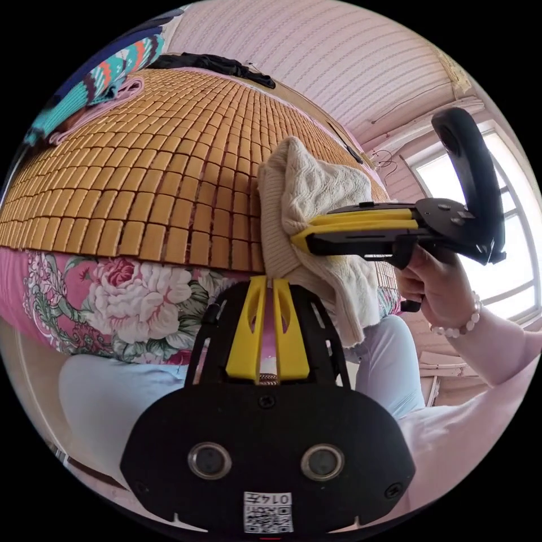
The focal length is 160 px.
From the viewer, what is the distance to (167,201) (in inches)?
5.74

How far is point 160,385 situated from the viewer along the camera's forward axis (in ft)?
0.400

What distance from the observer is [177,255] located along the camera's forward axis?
0.144 m

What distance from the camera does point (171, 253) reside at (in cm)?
14.0

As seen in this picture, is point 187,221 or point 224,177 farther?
point 224,177

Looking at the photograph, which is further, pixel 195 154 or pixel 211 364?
pixel 195 154

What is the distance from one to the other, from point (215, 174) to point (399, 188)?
2.107 meters

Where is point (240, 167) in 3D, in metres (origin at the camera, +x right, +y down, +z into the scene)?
(-0.054, -0.177, 0.219)

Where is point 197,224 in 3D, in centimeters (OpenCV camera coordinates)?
(-8.7, -5.9, 16.6)

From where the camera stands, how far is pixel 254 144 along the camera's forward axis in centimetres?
26.0

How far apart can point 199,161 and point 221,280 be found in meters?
0.177

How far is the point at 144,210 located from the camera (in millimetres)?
129

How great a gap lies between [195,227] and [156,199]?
59 millimetres

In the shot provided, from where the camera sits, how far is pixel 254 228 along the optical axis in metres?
0.207

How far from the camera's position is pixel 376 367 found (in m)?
0.319

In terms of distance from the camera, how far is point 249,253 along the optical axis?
19.3 centimetres

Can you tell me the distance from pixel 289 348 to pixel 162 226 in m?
0.166

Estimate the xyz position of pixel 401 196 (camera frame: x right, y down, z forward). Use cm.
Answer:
(146.2, -90.6, 131.0)

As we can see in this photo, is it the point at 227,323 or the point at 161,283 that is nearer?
the point at 227,323

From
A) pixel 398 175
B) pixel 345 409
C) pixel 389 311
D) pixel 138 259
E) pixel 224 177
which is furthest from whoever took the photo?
pixel 398 175

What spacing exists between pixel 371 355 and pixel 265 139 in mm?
623

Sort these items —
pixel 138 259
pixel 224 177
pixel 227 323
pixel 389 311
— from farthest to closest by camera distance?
pixel 389 311 → pixel 224 177 → pixel 138 259 → pixel 227 323

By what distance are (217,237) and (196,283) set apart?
59 millimetres
